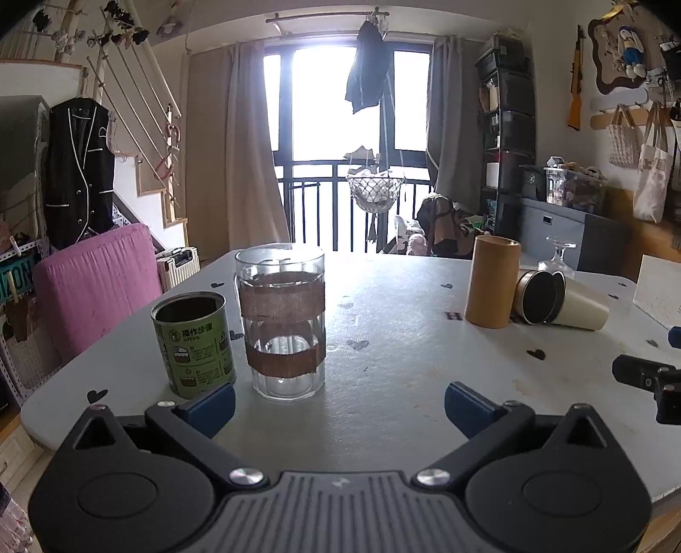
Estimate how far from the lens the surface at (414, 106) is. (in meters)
2.27 meters
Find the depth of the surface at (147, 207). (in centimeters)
157 centimeters
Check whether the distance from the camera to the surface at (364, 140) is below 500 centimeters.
yes
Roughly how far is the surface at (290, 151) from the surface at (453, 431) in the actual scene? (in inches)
109 inches
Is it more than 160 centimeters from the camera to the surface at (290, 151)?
yes
